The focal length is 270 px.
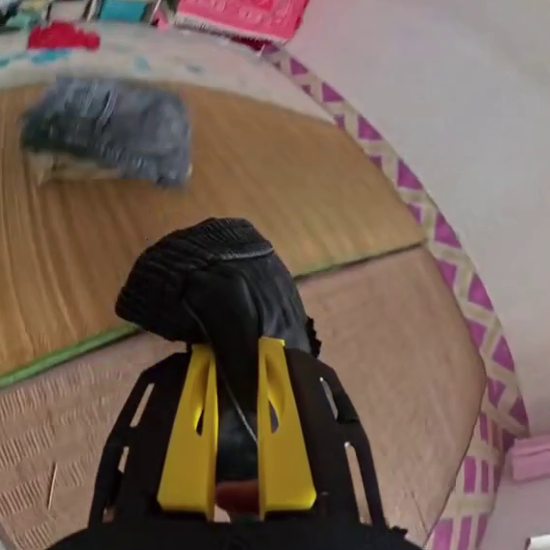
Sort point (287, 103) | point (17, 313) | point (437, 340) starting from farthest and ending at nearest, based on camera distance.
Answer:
point (287, 103) > point (437, 340) > point (17, 313)

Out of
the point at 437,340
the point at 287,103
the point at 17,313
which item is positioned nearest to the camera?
the point at 17,313

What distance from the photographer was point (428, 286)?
1.332 m

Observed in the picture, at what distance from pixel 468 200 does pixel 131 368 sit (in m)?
1.874

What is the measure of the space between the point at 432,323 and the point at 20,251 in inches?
57.85

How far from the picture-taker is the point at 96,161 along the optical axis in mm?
550

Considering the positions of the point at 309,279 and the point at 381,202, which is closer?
the point at 309,279

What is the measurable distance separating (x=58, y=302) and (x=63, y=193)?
10.99 inches

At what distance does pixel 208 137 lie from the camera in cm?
92.0

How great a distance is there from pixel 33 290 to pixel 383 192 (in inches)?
65.74

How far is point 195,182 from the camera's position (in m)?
0.748

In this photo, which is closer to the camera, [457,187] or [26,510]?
[26,510]

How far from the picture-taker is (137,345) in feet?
1.441

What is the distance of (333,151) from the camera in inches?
57.84

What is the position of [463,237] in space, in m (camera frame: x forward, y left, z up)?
(1.507, -1.154, 0.290)

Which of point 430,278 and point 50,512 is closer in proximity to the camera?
point 50,512

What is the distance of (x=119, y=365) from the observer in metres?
0.404

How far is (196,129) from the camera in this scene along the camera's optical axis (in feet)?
2.991

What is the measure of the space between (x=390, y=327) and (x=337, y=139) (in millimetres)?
1232

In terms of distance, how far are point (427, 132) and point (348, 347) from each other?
1.580 m

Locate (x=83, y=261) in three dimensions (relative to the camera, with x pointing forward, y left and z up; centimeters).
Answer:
(46.1, 36.9, 4.6)

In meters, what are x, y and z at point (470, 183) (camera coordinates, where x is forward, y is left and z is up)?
(1.428, -1.167, 0.611)

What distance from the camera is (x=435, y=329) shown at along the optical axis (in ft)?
3.797
